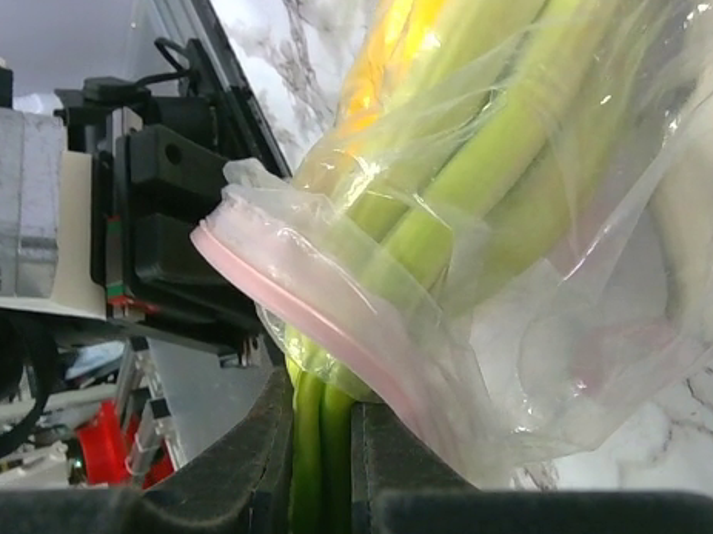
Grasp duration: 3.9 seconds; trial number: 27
Q: Now find how far the green stalk at (x=508, y=160) is from pixel (x=324, y=522). Use meters. Round it.
A: 0.13 m
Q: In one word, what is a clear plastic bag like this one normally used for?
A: Storage
Q: Need depth of the green stalk at (x=508, y=160) from the camera. Use meters. Round it.
A: 0.15 m
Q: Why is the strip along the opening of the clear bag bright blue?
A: It's pink, not blue.
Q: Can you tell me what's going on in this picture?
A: Black gripper fingers are holding green stalks that stick out of a clear plastic bag above a marble-patterned surface, with dark equipment off to the left.
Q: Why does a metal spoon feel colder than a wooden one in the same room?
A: Metal conducts heat away from your hand faster than wood does.
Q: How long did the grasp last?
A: 3.9 seconds
